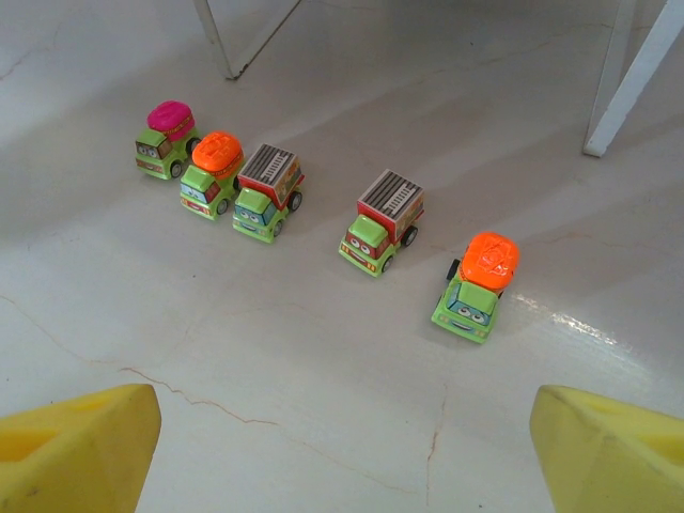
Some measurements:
Input: If I widen the canvas only on the side opposite where the orange-topped toy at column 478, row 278 lies relative to the gripper, do I extend the right or left edge?
Output: left
Input: If this photo were rotated 360 degrees, which side would the orange-topped toy be on, left or right?
Output: right
